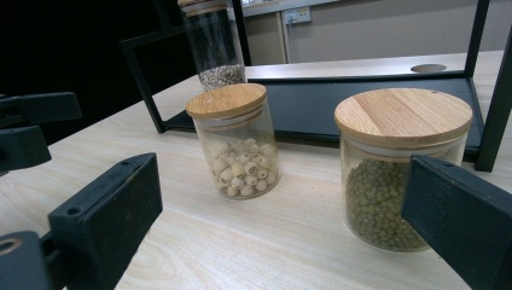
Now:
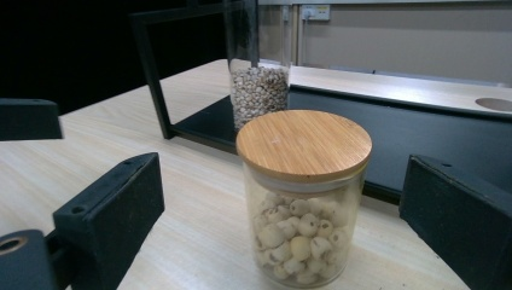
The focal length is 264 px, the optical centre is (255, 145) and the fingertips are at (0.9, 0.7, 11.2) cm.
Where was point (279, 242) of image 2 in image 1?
[224, 167]
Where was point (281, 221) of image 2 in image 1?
[228, 157]
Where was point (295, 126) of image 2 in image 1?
[224, 92]
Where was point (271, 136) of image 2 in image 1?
[207, 99]
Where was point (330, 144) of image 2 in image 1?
[239, 97]
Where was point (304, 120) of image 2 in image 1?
[231, 89]
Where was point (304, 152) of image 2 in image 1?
[222, 103]
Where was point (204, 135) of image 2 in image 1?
[189, 126]
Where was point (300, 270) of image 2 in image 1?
[240, 184]
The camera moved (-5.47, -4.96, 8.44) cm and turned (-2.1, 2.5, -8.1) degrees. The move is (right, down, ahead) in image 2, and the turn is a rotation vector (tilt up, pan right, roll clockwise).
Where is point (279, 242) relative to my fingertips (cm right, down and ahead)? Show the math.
In image 1: (224, 167)
Lens distortion: small
Without the rotation = (224, 167) rotated by (2.1, -2.5, 8.1) degrees = (210, 152)
Disparity in y = 152 - 242 = -90 px
Pixels from centre = 152 - 145 = 7 px
Depth = (focal length * move down - pixels from centre * move ahead) / disparity = (264 * (-4.96) - 7 * 8.44) / (-90) = (-1309.44 - 59.08) / (-90) = -1368.52 / (-90) = 15.2 cm
Right of the camera = (x - centre x) * depth / focal length = (279 - 255) * 15.2 / 264 = 1.4 cm
Down from the camera = (y - centre y) * depth / focal length = (242 - 145) * 15.2 / 264 = 5.6 cm
Offset = (right, down, depth) - fingertips = (1.4, 5.6, 15.2) - (0.9, 0.7, 11.2) = (0.5, 4.9, 4.0) cm
If I closed now, would that point be between the fingertips? no
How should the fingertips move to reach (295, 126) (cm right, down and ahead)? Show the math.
In image 1: (224, 92)
Lens distortion: small
Without the rotation = (224, 92) rotated by (2.1, -2.5, 8.1) degrees = (221, 77)
Disparity in x = 221 - 295 = -74 px
Pixels from centre = 221 - 255 = -34 px
Depth = (focal length * move right - pixels from centre * move ahead) / disparity = (264 * (-5.47) - (-34) * 8.44) / (-74) = (-1444.08 - (-286.96)) / (-74) = -1157.12 / (-74) = 15.6 cm
Right of the camera = (x - centre x) * depth / focal length = (295 - 255) * 15.6 / 264 = 2.4 cm
Down from the camera = (y - centre y) * depth / focal length = (126 - 145) * 15.6 / 264 = -1.1 cm
Offset = (right, down, depth) - fingertips = (2.4, -1.1, 15.6) - (0.9, 0.7, 11.2) = (1.5, -1.8, 4.4) cm
If I closed now, would that point be between the fingertips? no
